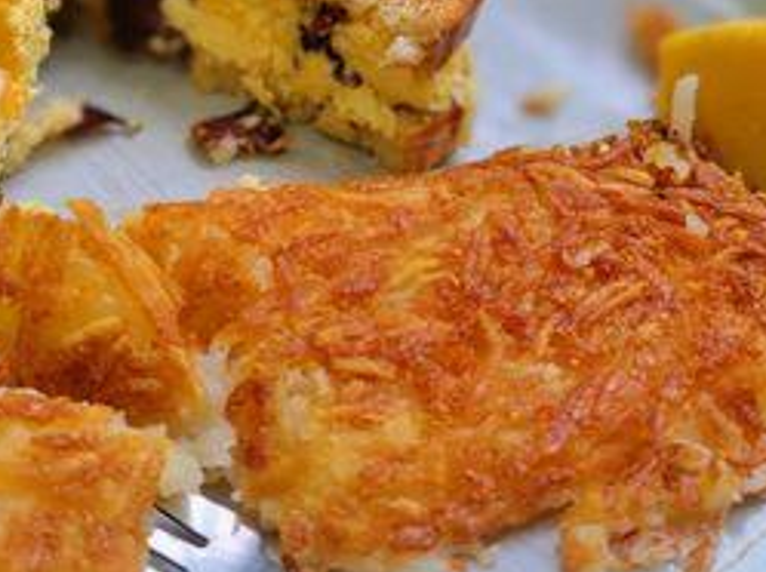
The distance from the camera to the food crumb at column 241, row 136 comes out to 40cm.
Physically, the food crumb at column 241, row 136 is about 2cm in length.
